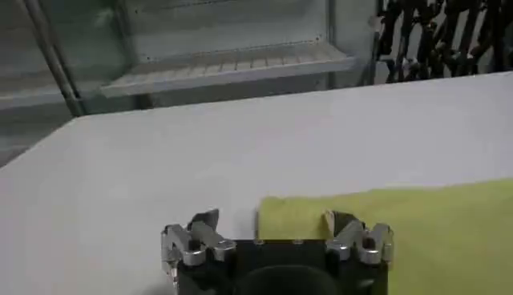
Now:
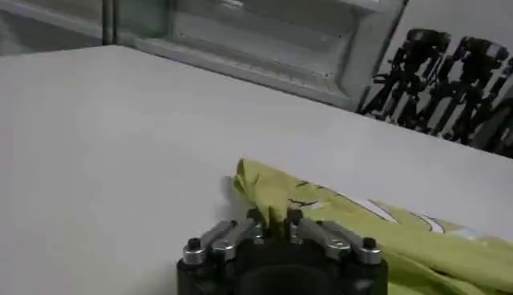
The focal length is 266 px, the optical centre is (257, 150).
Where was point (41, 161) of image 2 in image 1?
out of view
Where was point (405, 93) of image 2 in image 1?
[417, 25]
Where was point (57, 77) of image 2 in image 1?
out of view
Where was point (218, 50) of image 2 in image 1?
[192, 60]
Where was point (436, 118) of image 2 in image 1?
[458, 36]
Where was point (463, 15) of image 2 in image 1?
out of view
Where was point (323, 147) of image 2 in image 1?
[390, 171]
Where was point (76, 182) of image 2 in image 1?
out of view
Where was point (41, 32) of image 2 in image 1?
[10, 114]
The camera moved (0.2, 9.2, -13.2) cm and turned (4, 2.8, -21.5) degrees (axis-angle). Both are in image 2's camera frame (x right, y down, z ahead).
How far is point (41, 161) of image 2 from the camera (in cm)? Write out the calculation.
Same point in image 1: out of view, so can't triangulate
Depth by eye ≈ 21.9 cm
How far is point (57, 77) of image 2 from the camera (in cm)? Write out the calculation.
Same point in image 1: out of view, so can't triangulate
Depth by eye ≈ 37.3 cm
